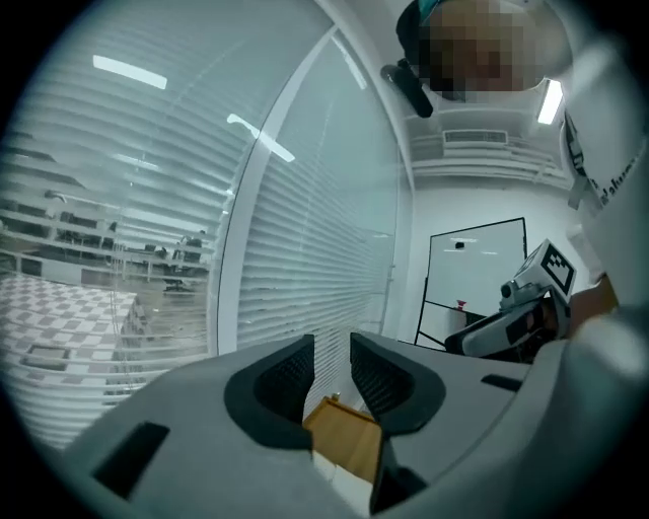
The distance between the lens and the surface at [257, 229] is 297 mm.
From the surface at [344, 318] to the surface at [286, 321] it is 331 mm.
The photo places the surface at [343, 290] at a depth of 610 mm.
For the surface at [431, 334] versus the surface at [278, 295], the deeper object is the surface at [431, 334].
From where the picture was taken, the surface at [286, 321] is about 384 mm away.
The surface at [202, 301] appears at a camera distance of 221 mm.
Along the camera's viewing axis, the surface at [344, 318] is 646 mm out.
